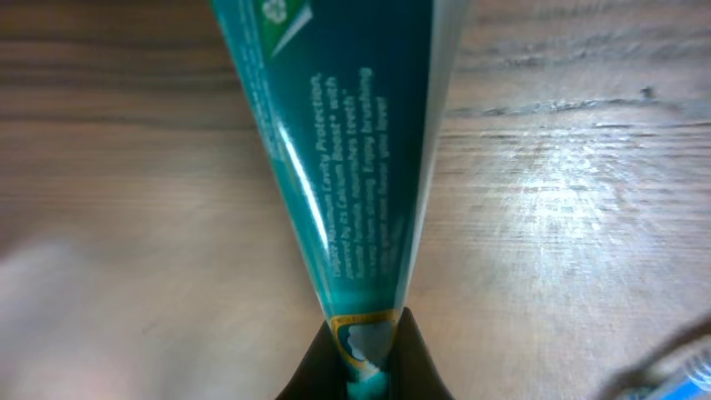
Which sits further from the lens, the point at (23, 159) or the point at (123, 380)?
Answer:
the point at (123, 380)
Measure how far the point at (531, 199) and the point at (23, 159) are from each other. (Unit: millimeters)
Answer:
147 mm
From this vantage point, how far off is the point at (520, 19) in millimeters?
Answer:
65 mm
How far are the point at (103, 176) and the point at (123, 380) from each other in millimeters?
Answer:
180 mm
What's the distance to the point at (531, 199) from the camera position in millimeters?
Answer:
89 mm
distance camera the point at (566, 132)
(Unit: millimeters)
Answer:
77 mm
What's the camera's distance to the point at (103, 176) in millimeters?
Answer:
108 mm
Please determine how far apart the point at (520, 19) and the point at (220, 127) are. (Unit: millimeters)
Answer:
70 mm
